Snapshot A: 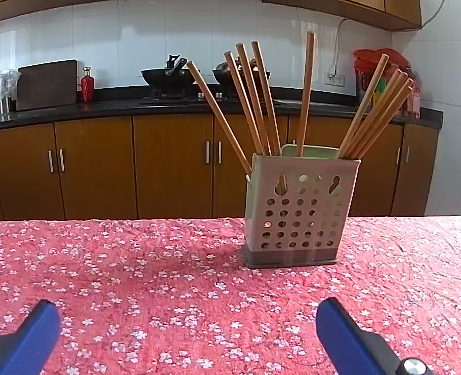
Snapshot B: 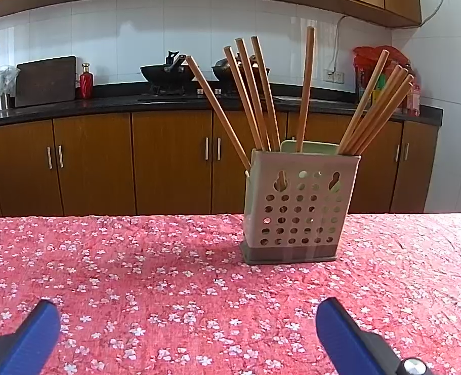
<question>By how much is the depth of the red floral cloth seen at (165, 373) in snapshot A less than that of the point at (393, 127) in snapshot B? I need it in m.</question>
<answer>1.45 m</answer>
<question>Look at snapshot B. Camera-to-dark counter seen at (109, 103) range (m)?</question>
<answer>1.38 m</answer>
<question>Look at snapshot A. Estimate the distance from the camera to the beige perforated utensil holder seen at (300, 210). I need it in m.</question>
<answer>0.37 m</answer>
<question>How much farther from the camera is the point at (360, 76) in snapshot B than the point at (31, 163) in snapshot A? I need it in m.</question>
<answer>0.73 m</answer>
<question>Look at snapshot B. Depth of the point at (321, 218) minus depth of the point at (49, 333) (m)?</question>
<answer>0.29 m</answer>
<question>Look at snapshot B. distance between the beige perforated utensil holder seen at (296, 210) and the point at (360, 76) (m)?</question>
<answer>2.05 m</answer>
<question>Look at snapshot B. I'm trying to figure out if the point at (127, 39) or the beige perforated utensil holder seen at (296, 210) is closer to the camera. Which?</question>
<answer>The beige perforated utensil holder seen at (296, 210)</answer>
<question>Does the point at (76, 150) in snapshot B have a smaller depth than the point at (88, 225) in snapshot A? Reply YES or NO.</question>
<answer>NO</answer>
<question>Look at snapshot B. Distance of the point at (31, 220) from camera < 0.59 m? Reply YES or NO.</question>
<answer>YES</answer>
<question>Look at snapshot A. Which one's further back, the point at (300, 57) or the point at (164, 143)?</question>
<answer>The point at (300, 57)</answer>
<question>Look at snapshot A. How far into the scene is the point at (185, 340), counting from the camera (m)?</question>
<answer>0.25 m</answer>
